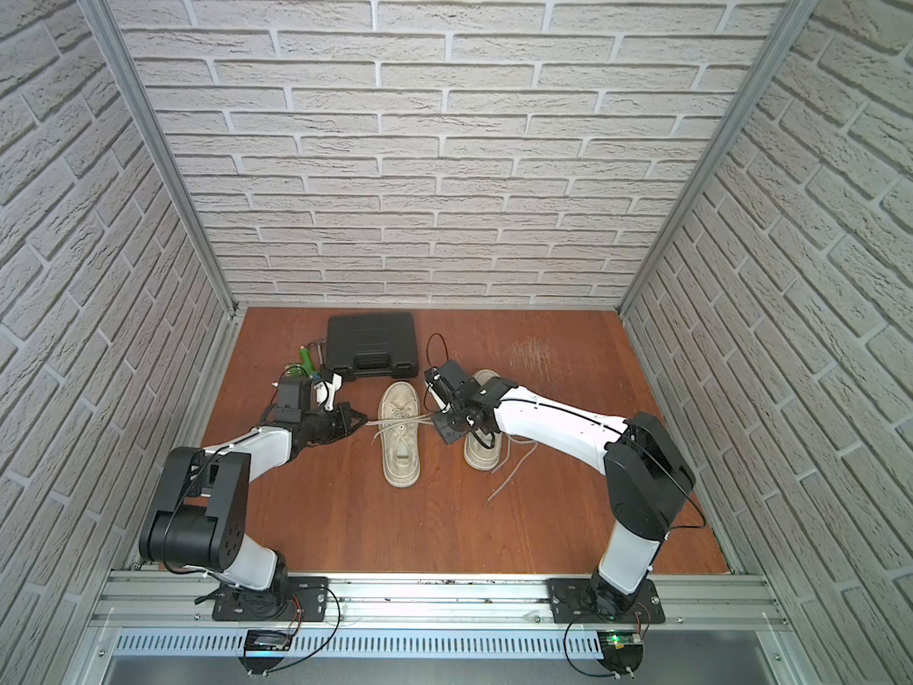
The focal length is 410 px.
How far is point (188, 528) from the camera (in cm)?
45.1
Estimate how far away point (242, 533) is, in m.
0.49
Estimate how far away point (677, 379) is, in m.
1.03
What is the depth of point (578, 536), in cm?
83.9
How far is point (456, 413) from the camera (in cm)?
73.9
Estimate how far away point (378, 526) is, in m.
0.84
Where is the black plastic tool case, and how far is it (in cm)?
(382, 342), 107.8 cm
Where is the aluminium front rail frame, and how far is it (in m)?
(720, 629), 0.741 m
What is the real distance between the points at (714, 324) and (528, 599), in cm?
69.9
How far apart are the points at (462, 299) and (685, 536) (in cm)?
78.2
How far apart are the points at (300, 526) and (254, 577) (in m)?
0.24
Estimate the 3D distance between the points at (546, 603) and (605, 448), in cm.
44.4
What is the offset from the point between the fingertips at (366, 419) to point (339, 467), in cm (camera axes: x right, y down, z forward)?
-6.1, 10.7, 0.1
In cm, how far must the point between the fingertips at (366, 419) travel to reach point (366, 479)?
12.8
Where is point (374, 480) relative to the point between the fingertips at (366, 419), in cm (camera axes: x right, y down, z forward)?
1.8, 12.8, -2.1
